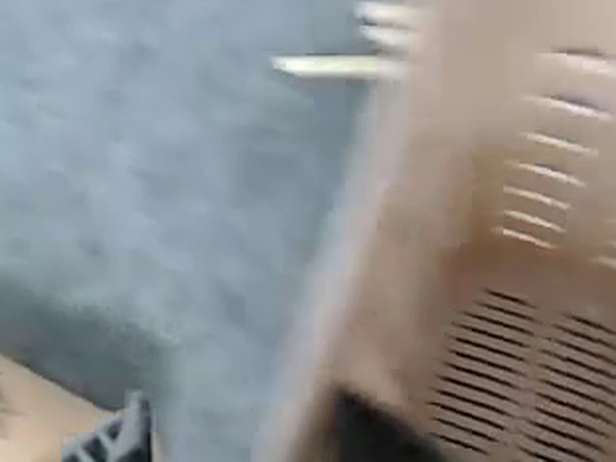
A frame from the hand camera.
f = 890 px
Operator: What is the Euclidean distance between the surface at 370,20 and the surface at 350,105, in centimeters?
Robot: roughly 3.0 cm
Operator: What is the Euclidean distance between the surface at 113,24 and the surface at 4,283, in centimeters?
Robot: roughly 9.8 cm
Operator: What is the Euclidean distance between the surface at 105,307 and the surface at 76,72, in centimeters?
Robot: roughly 8.4 cm
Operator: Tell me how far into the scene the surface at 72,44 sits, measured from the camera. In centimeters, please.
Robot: 31.3 cm from the camera.
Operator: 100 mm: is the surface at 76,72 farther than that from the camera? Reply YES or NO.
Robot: YES.
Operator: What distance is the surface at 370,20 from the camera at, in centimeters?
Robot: I'd say 30.6 cm.
